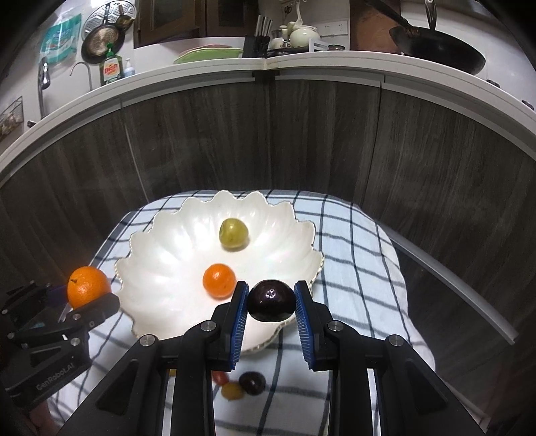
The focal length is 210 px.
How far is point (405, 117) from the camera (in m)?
0.288
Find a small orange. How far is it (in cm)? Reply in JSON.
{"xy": [219, 280], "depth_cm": 24.7}
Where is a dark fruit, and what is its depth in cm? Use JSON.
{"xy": [252, 382], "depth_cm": 16.7}
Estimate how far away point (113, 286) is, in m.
0.273
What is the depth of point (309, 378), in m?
0.182
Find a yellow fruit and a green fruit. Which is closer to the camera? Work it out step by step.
Yellow fruit: pixel (232, 390), depth ~ 16.2 cm
Green fruit: pixel (233, 233), depth ~ 31.1 cm
Comparison: 16.2 < 31.1
Closer: yellow fruit
